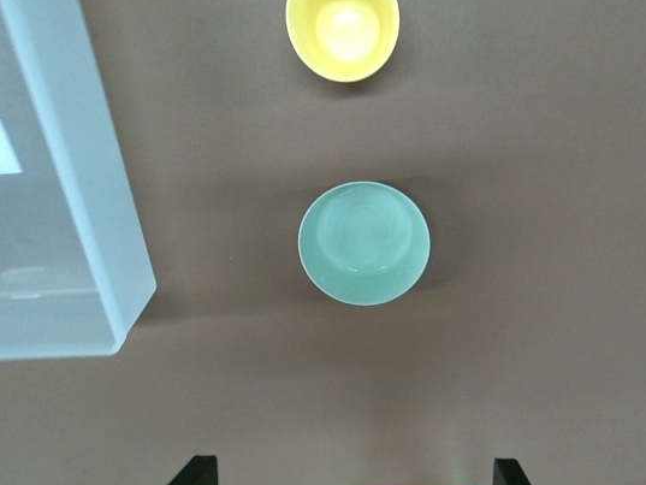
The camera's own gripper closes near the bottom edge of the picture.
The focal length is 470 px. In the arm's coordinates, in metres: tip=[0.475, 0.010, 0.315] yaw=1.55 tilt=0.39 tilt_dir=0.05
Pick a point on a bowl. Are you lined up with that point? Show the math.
Bowl: pixel (363, 244)
Spot straight below the gripper: (364, 199)
Offset right in the picture ≈ -0.003 m
Offset up in the picture ≈ -0.048 m
Picture right, in the arm's axes = (cos(yaw), sin(yaw)) = (cos(1.55), sin(1.55)) = (0.021, 1.000)
Picture up, in the arm's axes = (-sin(yaw), cos(yaw)) = (-1.000, 0.021)
Move = offset right × picture right + offset up × picture up = -0.003 × (0.021, 1.000) + (-0.048) × (-1.000, 0.021) = (0.048, -0.004) m
New position = tip + move = (0.475, 0.010) + (0.048, -0.004) = (0.523, 0.006) m
Distance to move = √(0.048² + (-0.004)²) = 0.048 m
Lined up (within 0.02 m)? 0.048 ≥ 0.02, so no
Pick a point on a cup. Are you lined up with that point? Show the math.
Cup: pixel (344, 33)
Spot straight below the gripper: (364, 199)
Offset right in the picture ≈ -0.010 m
Offset up in the picture ≈ 0.144 m
Picture right, in the arm's axes = (cos(yaw), sin(yaw)) = (cos(1.55), sin(1.55)) = (0.021, 1.000)
Picture up, in the arm's axes = (-sin(yaw), cos(yaw)) = (-1.000, 0.021)
Move = offset right × picture right + offset up × picture up = -0.010 × (0.021, 1.000) + 0.144 × (-1.000, 0.021) = (-0.144, -0.007) m
New position = tip + move = (0.475, 0.010) + (-0.144, -0.007) = (0.331, 0.003) m
Distance to move = √((-0.144)² + (-0.007)²) = 0.144 m
Lined up (within 0.02 m)? 0.144 ≥ 0.02, so no
